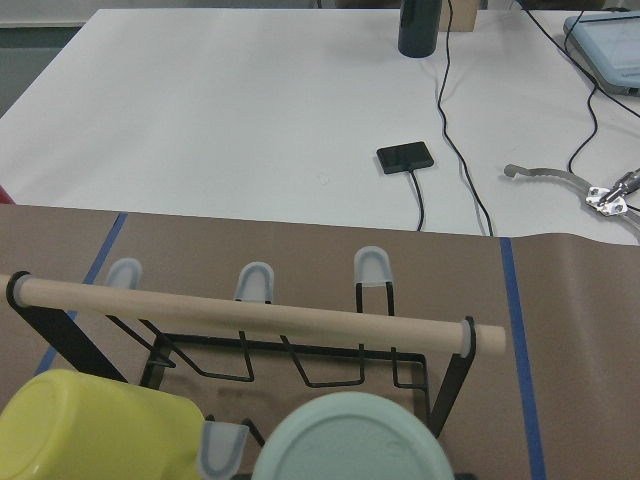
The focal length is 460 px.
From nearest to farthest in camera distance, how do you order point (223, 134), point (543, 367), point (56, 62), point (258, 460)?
point (258, 460) < point (543, 367) < point (223, 134) < point (56, 62)

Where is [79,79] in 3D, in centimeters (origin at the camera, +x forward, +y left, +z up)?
(87.3, 45.4, 30.7)

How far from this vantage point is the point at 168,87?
0.84 m

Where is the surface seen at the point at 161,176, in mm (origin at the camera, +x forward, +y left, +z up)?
(694, 237, 98)

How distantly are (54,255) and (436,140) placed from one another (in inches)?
21.19

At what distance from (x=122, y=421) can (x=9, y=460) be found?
48 mm

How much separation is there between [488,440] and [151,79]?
2.666 ft

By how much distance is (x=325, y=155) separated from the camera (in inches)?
27.76

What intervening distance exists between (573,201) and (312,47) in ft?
1.82

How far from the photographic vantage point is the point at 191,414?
0.869 ft

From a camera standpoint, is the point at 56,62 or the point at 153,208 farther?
the point at 56,62

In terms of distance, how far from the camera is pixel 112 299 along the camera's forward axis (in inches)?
9.02

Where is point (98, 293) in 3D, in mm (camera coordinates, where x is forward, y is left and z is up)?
(231, 110, -26)

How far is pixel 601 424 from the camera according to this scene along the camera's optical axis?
347mm

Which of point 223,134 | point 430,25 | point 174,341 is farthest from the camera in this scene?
point 430,25

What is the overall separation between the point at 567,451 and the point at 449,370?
173 mm

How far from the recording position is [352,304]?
1.390 ft

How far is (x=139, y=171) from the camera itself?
703 mm

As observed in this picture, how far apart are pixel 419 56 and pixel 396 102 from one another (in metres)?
0.15

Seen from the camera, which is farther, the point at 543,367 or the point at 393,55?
the point at 393,55

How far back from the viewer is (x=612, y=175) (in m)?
0.65

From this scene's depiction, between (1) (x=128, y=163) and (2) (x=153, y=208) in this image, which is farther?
(1) (x=128, y=163)

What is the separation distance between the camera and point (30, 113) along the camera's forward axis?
812 mm
